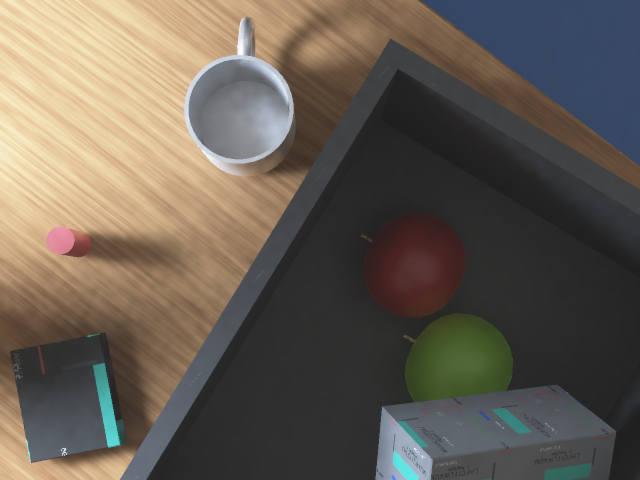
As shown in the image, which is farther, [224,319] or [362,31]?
[362,31]

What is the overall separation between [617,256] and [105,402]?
405 millimetres

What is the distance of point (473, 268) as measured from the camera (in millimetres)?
968

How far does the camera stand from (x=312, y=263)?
0.968m

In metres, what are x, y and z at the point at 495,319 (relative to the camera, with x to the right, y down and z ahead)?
(0.138, 0.062, 0.966)

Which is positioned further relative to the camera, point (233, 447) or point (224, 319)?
point (233, 447)

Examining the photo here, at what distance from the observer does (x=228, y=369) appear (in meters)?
0.964

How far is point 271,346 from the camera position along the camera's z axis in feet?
3.166

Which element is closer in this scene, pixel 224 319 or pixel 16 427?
pixel 224 319

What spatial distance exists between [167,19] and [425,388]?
35.6 centimetres

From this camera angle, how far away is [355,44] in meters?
0.979

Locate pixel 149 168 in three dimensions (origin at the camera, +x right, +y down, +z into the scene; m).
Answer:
(-0.135, -0.057, 0.974)

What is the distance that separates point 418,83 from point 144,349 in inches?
13.34

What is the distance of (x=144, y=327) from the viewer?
969 millimetres

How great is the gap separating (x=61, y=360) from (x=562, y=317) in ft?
1.278

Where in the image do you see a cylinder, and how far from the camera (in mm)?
(68, 242), 904 mm

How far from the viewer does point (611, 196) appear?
0.753m

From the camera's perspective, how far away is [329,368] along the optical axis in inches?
37.97
